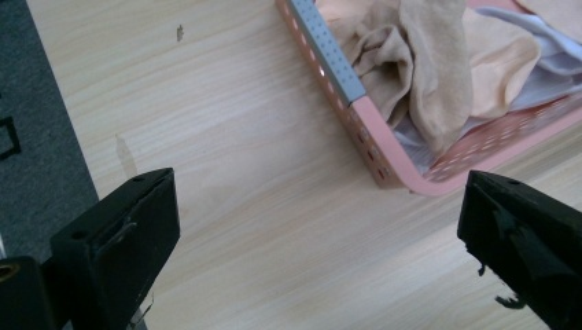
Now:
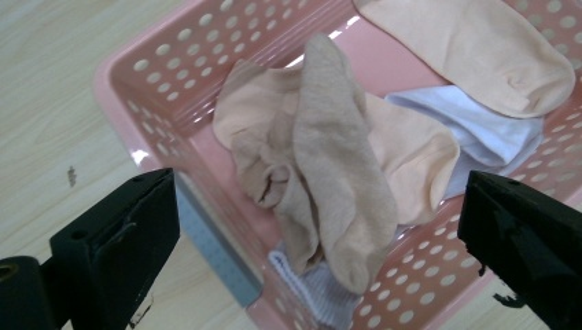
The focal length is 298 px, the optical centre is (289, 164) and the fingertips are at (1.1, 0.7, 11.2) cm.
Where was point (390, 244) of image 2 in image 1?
[462, 128]
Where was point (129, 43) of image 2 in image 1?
out of view
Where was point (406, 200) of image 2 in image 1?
[482, 92]
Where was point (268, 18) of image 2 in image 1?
out of view
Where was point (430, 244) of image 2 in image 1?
[494, 140]
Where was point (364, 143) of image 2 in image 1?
[459, 20]
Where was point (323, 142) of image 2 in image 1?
[423, 11]
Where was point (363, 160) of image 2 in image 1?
[453, 37]
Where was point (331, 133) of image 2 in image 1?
[433, 4]
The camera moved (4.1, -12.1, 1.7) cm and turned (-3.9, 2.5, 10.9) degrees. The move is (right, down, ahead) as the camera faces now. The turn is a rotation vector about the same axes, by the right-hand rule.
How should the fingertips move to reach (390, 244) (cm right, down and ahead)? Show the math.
Match in image 1: (462, 128)
Lens distortion: small
Corrected for the turn = (462, 128) rotated by (3.9, -2.5, -10.9) degrees = (436, 78)
Shift in y = 78 - 244 = -166 px
Pixels from centre = 78 - 164 = -86 px
Depth = (focal length * move down - pixels from centre * move ahead) / shift = (298 * (-12.1) - (-86) * 1.7) / (-166) = (-3605.8 - (-146.2)) / (-166) = -3459.6 / (-166) = 20.8 cm
Right of the camera = (x - centre x) * depth / focal length = (390 - 289) * 20.8 / 298 = 7.0 cm
Down from the camera = (y - centre y) * depth / focal length = (244 - 164) * 20.8 / 298 = 5.6 cm
From the fingertips = (right, down, depth) - fingertips = (7.0, 5.6, 20.8) - (1.1, 0.7, 11.2) = (5.9, 4.9, 9.6) cm
Is that point where the fingertips would close? no
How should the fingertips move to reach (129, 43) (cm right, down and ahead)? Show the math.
Match in image 1: out of view, so can't triangulate
Depth ≈ 15.6 cm
Right of the camera = (x - centre x) * depth / focal length = (129 - 289) * 15.6 / 298 = -8.4 cm
Down from the camera = (y - centre y) * depth / focal length = (43 - 164) * 15.6 / 298 = -6.3 cm
From the fingertips = (right, down, depth) - fingertips = (-8.4, -6.3, 15.6) - (1.1, 0.7, 11.2) = (-9.5, -7.0, 4.4) cm
Is that point where the fingertips would close? no
